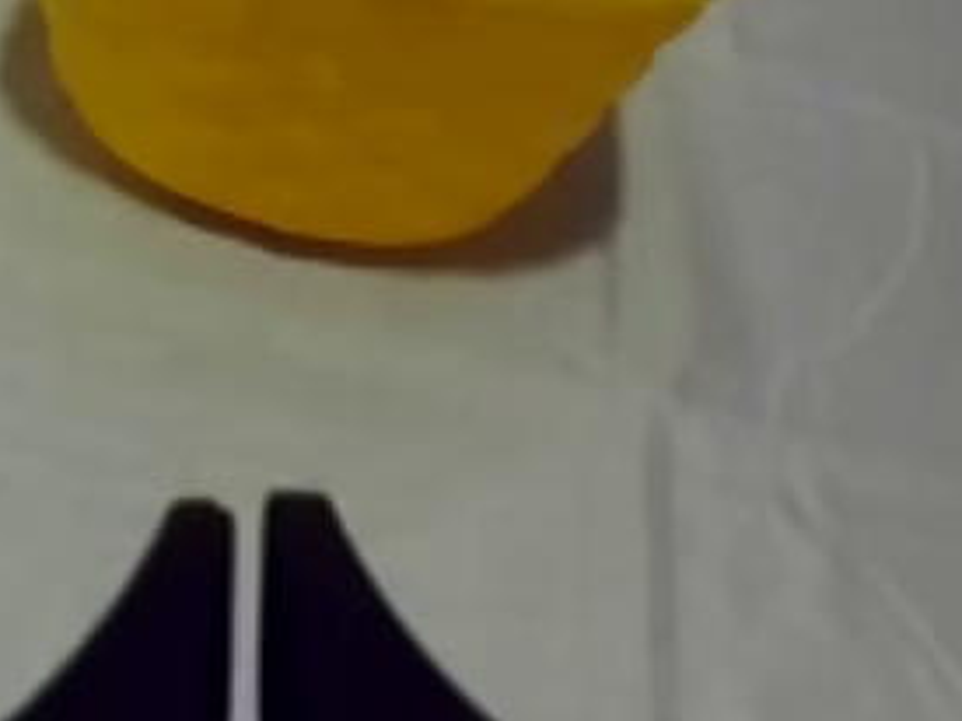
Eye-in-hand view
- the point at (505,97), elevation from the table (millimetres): 68
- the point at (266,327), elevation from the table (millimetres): 0
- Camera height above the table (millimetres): 261
